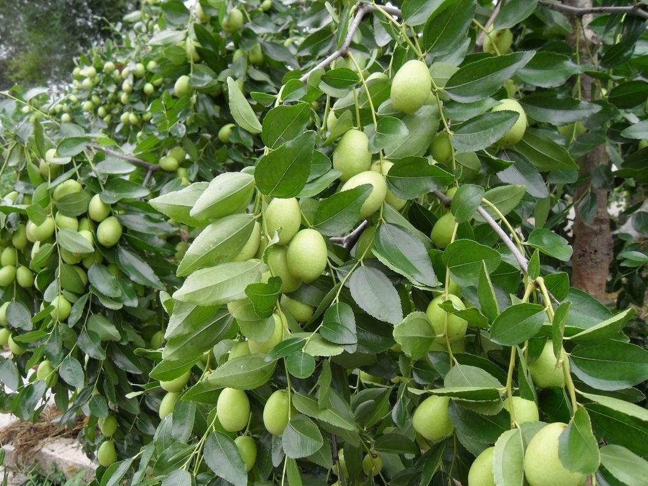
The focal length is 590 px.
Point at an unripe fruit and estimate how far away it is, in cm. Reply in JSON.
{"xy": [549, 464], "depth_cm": 25.3}
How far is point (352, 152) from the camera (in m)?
0.378
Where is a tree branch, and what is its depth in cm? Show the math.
Position in the image: (495, 229)
Endpoints: (434, 192), (529, 261)
Span in the image = sqrt((529 - 434)**2 + (261 - 192)**2) = 117 px
Real span ~ 6.9 cm
Depth = focal length * real span / span in the image = 590 * 6.9 / 117 = 34.8 cm
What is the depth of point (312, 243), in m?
0.344
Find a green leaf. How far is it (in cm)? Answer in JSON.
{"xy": [510, 474], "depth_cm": 25.6}
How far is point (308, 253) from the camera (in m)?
0.342
